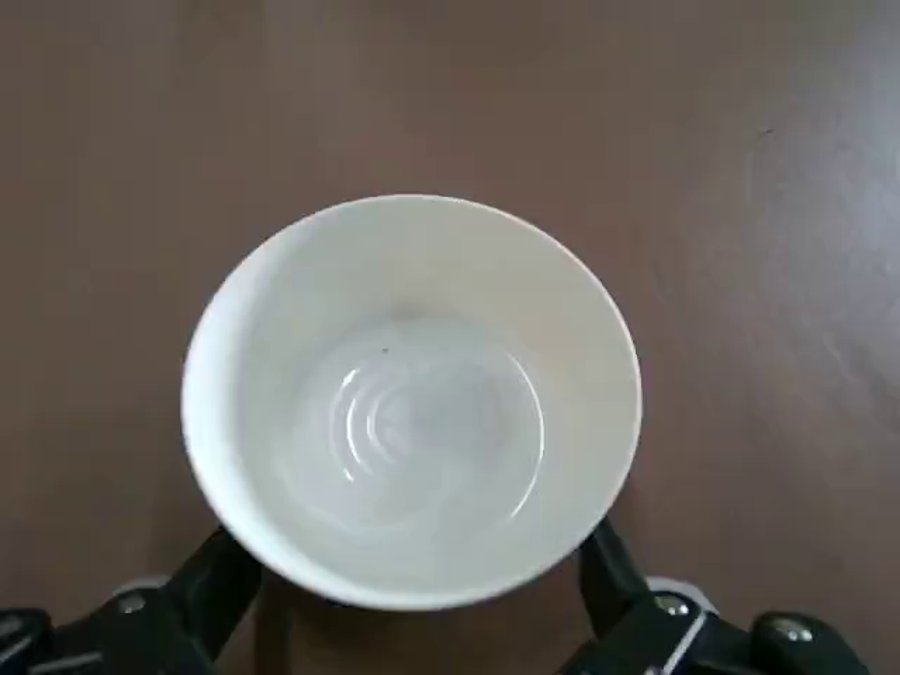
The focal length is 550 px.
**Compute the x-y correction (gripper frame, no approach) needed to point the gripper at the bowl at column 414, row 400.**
Left: 0.5 cm; up: 2.8 cm

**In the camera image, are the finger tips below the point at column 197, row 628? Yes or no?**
No

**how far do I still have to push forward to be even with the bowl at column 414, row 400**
3.4 cm

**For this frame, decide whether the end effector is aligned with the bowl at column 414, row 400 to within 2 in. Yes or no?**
Yes

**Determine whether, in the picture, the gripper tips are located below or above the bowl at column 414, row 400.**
Below

